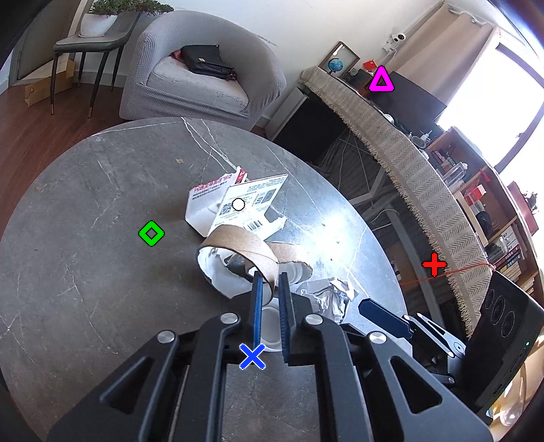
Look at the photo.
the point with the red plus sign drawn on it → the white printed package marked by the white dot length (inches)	41.7
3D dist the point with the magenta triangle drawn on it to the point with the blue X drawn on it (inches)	75.0
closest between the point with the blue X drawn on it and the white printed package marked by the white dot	point with the blue X drawn on it
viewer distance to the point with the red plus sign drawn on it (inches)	30.6
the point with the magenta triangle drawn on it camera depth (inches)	47.2
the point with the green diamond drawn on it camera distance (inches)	5.2
